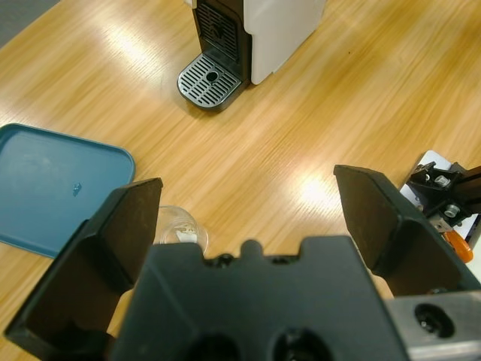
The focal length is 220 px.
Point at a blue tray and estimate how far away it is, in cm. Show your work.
Location: (57, 177)
Endpoints: (42, 254), (70, 137)
Apparent size = √((70 − 42)² + (254 − 137)²) = 120 px
Real size ≈ 17.5 cm
Distance from the camera = focal length × real size ÷ apparent size = 220 × 17.5 ÷ 120 = 32.1 cm
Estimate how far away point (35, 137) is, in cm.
34.0
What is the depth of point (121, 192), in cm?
8.9
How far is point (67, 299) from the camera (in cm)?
6.3
